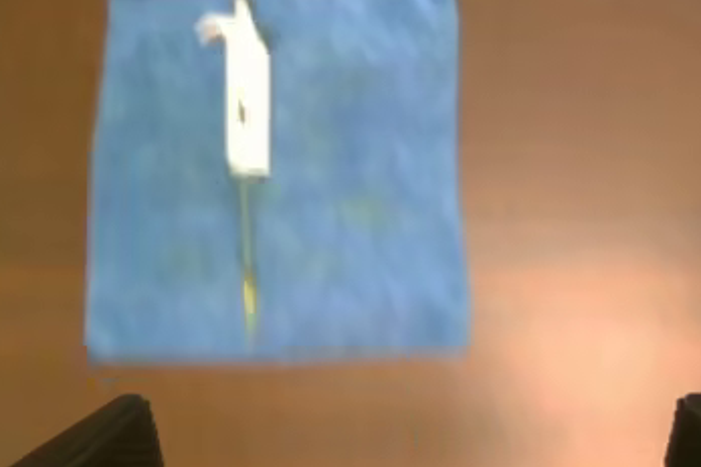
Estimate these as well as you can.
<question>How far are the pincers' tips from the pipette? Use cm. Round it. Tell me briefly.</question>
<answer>44 cm away.</answer>
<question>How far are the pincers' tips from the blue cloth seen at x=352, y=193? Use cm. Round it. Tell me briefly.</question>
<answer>42 cm away.</answer>
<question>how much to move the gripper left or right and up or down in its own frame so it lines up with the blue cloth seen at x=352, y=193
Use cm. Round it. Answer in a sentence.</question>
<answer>Move the gripper 6 cm to the left and 16 cm down.</answer>
